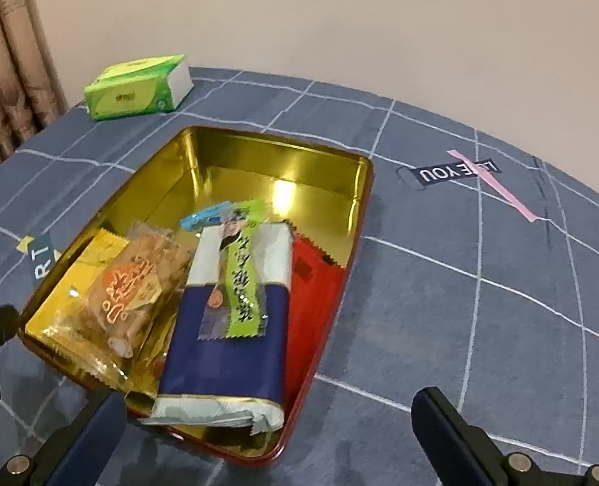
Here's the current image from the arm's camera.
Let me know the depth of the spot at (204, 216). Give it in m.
roughly 0.257 metres
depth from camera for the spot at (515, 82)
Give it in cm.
roughly 37.1 centimetres
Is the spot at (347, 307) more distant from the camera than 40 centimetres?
no
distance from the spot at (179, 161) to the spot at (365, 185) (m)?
roughly 0.169 metres
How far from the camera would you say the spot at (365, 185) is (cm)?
roughly 25.4 centimetres
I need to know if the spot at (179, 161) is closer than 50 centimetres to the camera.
yes
